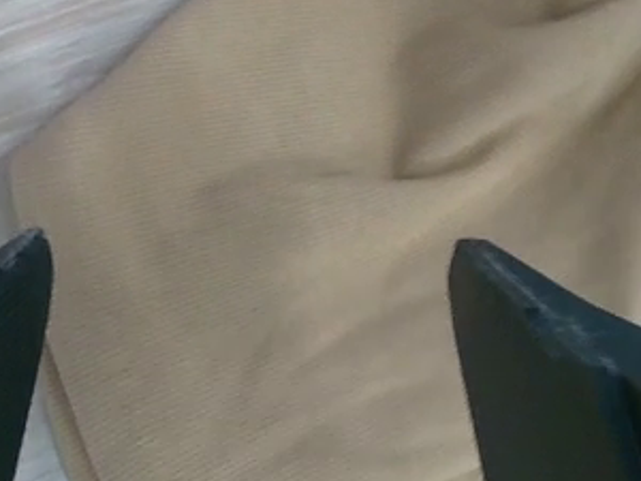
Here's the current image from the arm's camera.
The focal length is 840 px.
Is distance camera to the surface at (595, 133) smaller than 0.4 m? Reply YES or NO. YES
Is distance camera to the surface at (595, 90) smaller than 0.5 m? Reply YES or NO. YES
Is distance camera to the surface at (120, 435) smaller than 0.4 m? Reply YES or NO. YES
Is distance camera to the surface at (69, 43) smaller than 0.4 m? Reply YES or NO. YES
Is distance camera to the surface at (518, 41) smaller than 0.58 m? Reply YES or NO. YES
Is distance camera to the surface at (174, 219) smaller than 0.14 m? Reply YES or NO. NO
